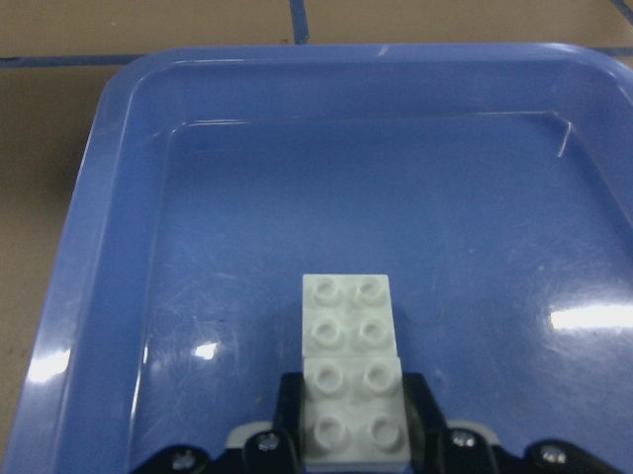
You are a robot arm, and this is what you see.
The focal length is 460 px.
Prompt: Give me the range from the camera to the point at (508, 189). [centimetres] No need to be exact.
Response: ~23 centimetres.

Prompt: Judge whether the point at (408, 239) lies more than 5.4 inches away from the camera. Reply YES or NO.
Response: YES.

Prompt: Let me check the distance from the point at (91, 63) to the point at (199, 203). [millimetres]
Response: ~134 millimetres.

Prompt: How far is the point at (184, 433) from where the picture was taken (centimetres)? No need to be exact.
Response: ~16 centimetres.

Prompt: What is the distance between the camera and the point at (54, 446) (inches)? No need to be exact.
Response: ~5 inches.

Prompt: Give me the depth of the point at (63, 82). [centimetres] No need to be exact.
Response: ~26 centimetres.

